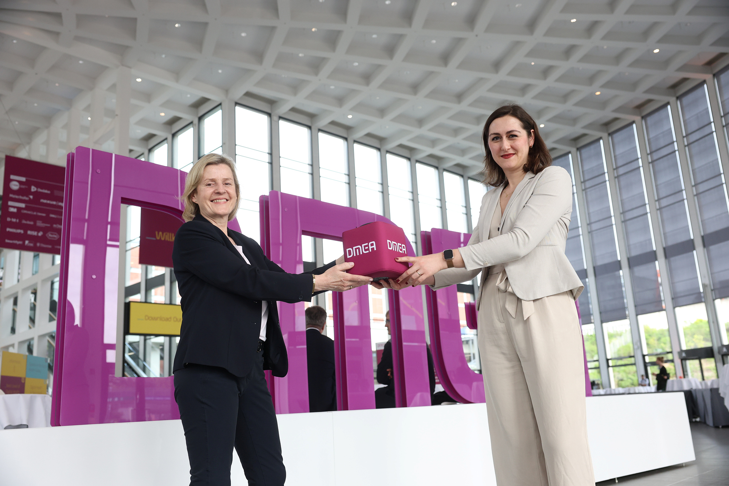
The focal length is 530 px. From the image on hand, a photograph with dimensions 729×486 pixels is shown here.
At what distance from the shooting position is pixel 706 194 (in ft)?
62.0

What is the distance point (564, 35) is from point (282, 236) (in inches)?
582

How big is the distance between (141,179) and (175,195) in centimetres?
22

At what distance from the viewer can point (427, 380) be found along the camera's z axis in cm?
428

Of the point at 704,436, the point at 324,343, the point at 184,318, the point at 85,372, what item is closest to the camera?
the point at 184,318

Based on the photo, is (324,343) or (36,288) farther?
(36,288)

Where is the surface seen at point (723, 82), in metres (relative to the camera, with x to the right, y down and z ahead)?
(12.31, -5.49, 18.23)

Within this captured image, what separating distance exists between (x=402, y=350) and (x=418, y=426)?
734mm

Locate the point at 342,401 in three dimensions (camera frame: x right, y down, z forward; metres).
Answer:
(-0.16, 1.15, 3.83)

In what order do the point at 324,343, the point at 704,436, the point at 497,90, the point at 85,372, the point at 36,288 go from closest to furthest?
the point at 85,372 → the point at 324,343 → the point at 704,436 → the point at 36,288 → the point at 497,90

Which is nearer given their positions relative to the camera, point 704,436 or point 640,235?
point 704,436

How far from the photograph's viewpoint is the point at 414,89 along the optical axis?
1792 centimetres

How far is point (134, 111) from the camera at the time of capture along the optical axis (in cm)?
1681

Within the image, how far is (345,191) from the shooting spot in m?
19.4

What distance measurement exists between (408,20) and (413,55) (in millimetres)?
1596

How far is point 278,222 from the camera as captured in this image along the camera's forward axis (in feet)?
12.2

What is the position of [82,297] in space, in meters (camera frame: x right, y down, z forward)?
(-1.52, 0.29, 2.86)

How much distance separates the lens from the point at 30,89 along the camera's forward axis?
1518cm

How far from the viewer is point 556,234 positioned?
207 centimetres

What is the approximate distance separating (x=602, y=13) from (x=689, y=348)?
38.9 feet

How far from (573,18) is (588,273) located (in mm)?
11431

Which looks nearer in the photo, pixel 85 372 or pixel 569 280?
pixel 569 280

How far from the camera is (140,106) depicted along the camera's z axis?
16.5 m
